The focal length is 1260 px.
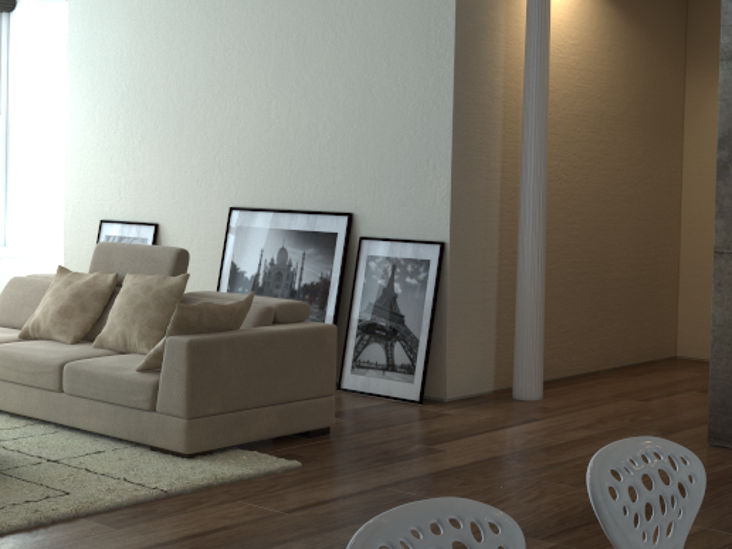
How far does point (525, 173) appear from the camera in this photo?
780 centimetres

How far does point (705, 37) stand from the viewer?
9625mm

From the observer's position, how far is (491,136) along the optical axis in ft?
26.1

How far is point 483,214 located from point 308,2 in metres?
1.91

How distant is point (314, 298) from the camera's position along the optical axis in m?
8.35

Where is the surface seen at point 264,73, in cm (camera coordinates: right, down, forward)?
(-70, -140, 876)

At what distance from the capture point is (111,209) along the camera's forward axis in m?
9.99

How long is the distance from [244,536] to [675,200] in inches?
234

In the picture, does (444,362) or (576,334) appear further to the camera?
(576,334)

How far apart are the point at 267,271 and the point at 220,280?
468mm

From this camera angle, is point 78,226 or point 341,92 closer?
point 341,92

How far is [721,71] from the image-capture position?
6.42 meters

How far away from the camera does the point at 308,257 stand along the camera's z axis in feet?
27.7

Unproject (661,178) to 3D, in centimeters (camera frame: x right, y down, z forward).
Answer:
(229, -75, 959)

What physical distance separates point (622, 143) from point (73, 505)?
5.33m

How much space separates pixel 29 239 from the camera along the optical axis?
1132 cm

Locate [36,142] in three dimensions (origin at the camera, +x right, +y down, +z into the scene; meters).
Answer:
(-2.90, -1.17, 11.30)

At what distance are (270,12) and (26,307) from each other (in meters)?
2.59

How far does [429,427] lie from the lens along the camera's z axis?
6961mm

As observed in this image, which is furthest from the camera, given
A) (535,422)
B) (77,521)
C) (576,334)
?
(576,334)

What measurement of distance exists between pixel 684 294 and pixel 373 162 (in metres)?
3.15

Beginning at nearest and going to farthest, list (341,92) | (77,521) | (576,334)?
(77,521) < (341,92) < (576,334)

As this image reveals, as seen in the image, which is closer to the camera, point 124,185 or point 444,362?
point 444,362
